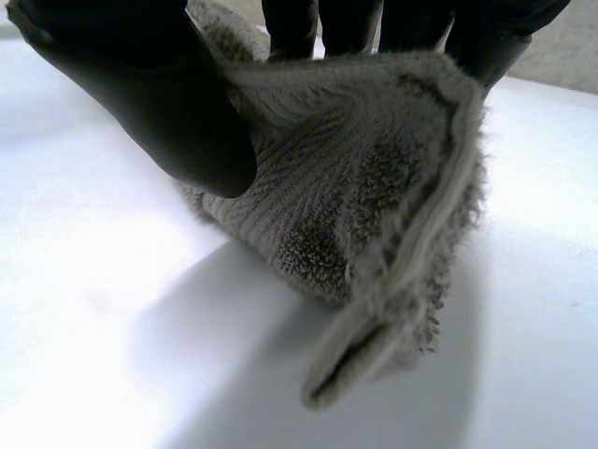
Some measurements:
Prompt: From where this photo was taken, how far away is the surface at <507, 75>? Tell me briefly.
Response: The depth is 23.9 inches.

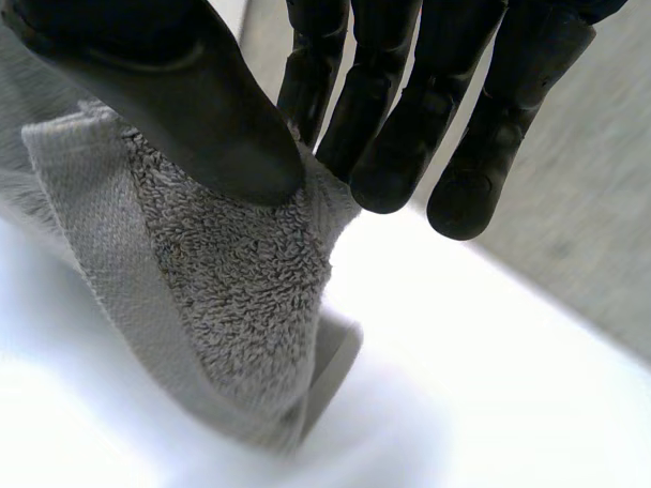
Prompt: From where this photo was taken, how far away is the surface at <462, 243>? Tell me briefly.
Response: The depth is 26.5 inches.

